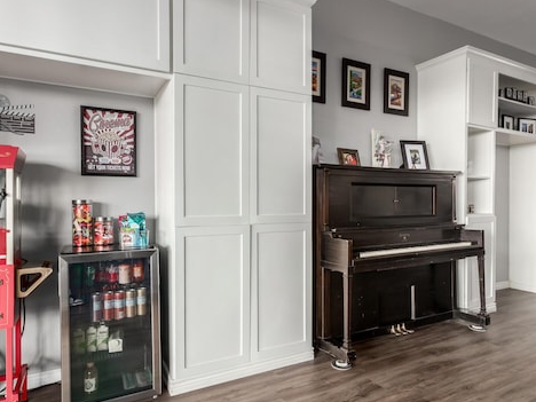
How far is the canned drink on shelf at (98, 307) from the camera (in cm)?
220.5
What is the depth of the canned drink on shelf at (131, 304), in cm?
228.3
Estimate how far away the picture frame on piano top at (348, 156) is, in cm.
346.1
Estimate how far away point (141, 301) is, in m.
2.303
